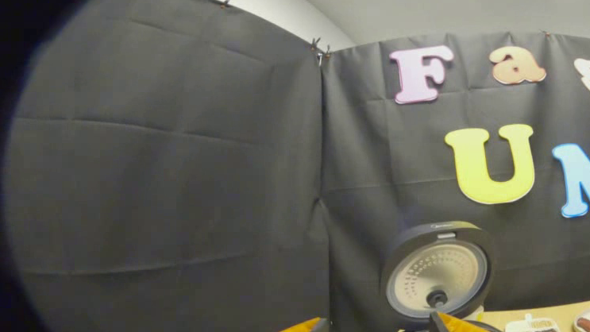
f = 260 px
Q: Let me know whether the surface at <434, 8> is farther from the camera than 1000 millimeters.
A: Yes
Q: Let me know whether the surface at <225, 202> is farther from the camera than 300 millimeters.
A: Yes
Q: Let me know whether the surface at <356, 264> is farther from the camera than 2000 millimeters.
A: No
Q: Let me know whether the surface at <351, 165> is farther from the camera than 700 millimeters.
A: Yes
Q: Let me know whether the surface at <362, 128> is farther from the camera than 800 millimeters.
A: Yes
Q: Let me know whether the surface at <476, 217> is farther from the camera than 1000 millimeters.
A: No
